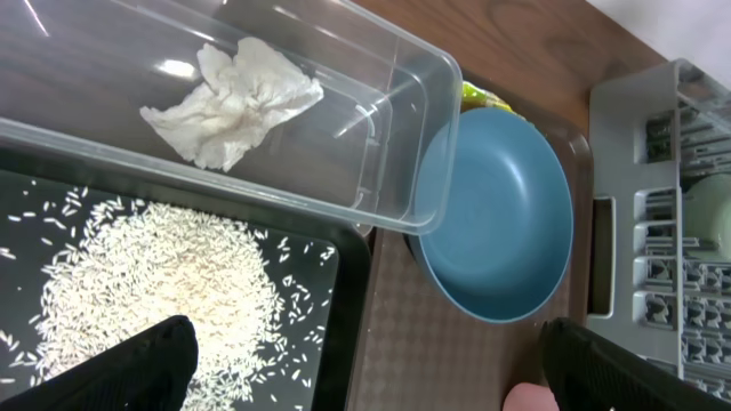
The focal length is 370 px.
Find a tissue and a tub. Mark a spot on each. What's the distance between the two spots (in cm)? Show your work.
Tissue: pixel (229, 104), depth ≈ 26.2 cm
Tub: pixel (388, 137), depth ≈ 33.7 cm
Difference in the image plane ≈ 11.8 cm
Depth difference = 33.7 − 26.2 = 7.5 cm
Straight-line distance = √(difference in the image plane² + depth difference²) = √(11.8² + 7.5²) = 14.0 cm
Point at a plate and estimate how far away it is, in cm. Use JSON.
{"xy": [498, 216], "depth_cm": 40.8}
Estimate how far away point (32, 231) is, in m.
0.229
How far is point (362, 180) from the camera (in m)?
0.335
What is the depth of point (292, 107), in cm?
29.4
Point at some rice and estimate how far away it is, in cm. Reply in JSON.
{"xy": [160, 284], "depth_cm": 25.7}
